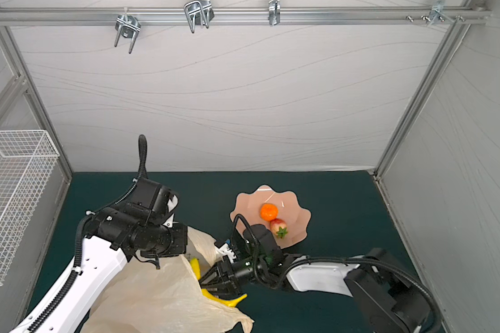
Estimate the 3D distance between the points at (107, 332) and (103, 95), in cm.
69.4
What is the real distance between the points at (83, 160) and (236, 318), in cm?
85.9
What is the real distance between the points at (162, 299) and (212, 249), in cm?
18.6
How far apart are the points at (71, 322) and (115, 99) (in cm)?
78.7
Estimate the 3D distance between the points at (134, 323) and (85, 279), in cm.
31.4
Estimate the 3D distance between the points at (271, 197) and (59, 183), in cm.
79.2
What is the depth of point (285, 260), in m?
0.758
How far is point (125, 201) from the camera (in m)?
0.581
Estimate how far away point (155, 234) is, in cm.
56.6
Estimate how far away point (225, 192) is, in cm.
108.1
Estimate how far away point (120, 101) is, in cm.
104.5
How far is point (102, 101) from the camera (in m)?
1.039
